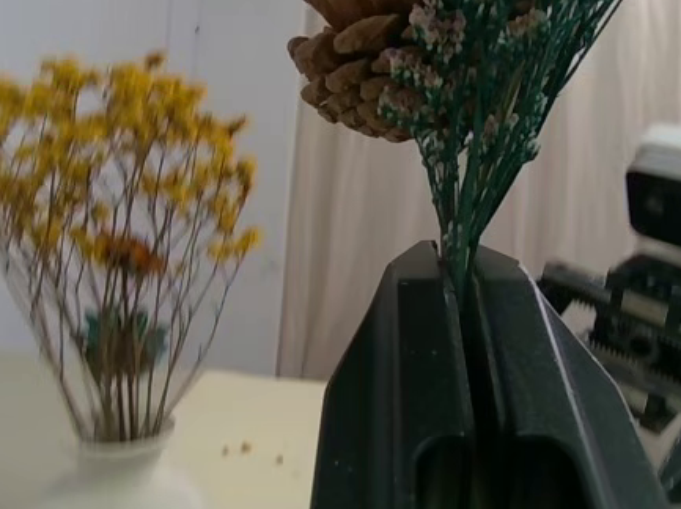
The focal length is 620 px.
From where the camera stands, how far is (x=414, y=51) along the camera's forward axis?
0.088 m

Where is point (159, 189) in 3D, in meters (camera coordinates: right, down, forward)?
(-0.081, -0.030, 0.285)

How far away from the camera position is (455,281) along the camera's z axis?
0.077m

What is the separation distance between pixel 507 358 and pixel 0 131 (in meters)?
0.253

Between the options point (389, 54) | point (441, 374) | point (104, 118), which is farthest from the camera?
point (104, 118)

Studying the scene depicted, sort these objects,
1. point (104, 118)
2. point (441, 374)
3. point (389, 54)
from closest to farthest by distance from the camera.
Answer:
point (441, 374)
point (389, 54)
point (104, 118)

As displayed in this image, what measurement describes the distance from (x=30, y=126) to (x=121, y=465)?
151mm

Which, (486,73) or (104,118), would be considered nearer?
(486,73)

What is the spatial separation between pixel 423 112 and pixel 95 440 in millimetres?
262

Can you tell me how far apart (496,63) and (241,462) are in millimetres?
540

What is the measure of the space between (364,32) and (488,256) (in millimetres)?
43

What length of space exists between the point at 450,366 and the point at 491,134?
0.032m

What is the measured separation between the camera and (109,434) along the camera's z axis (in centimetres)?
29.7

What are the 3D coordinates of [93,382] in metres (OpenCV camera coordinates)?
(-0.115, 0.060, 0.301)

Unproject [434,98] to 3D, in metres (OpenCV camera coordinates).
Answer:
(0.013, -0.021, 0.083)

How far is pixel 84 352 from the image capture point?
11.90 inches

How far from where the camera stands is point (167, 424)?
1.019 feet

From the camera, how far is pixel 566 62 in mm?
80

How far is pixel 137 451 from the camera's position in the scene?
28.8 cm

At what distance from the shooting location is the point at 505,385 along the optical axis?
63mm

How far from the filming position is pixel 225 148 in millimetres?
284

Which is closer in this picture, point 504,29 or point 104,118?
point 504,29

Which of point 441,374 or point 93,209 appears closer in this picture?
point 441,374
